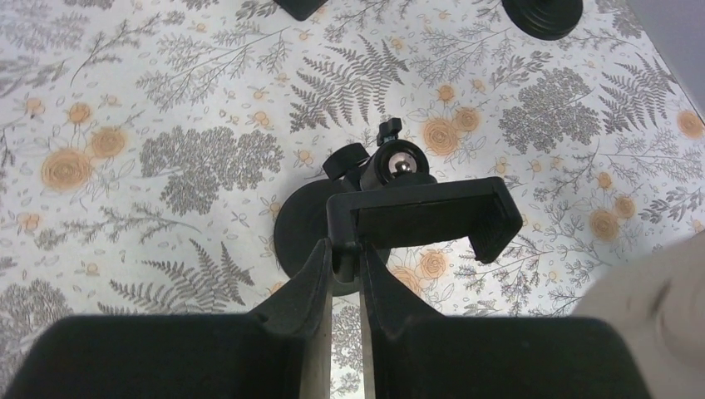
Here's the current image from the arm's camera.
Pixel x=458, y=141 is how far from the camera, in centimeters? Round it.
40
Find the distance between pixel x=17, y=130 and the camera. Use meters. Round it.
0.32
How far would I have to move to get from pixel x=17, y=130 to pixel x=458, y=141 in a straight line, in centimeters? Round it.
43
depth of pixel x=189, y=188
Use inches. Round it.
13
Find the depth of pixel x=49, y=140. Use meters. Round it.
0.32
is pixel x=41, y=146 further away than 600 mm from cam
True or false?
False
